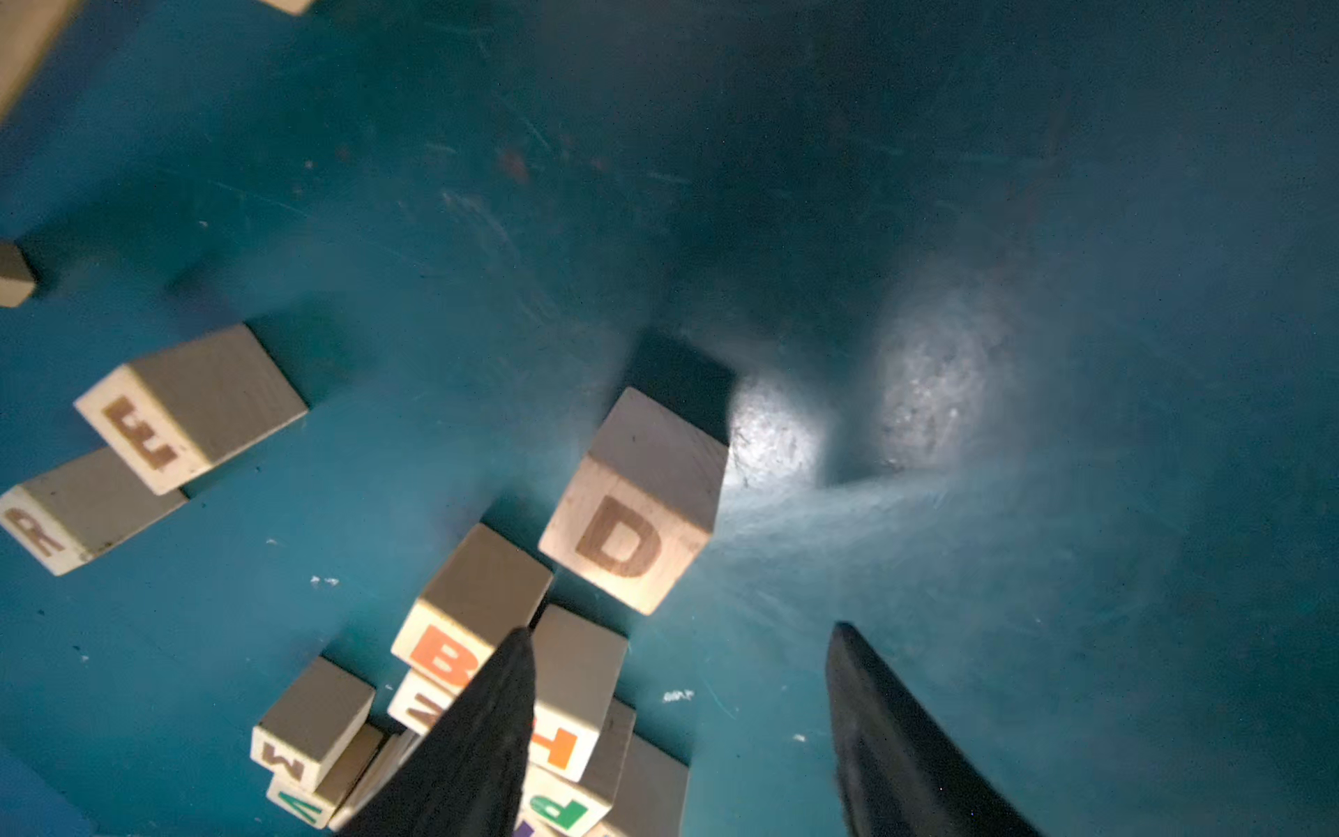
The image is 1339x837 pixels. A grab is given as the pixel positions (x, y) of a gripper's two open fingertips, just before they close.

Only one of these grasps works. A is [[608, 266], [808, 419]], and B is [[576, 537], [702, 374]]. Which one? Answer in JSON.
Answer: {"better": "B", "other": "misses"}

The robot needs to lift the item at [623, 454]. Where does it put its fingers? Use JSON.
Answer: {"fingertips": [[557, 416], [736, 533]]}

